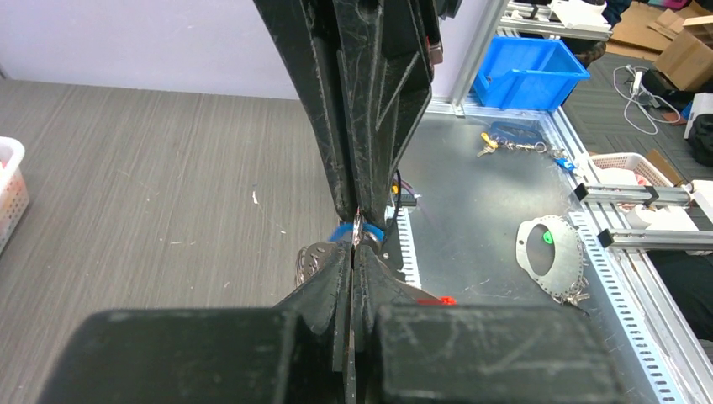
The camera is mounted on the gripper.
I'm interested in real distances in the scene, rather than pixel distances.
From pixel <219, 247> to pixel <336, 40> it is 0.51 m.
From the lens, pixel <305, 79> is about 0.14 m away.
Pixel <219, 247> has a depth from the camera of 0.59 m.
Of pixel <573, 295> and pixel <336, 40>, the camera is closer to pixel <336, 40>.
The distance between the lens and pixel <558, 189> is 0.77 m.
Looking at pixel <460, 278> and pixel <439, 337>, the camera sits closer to pixel <439, 337>.
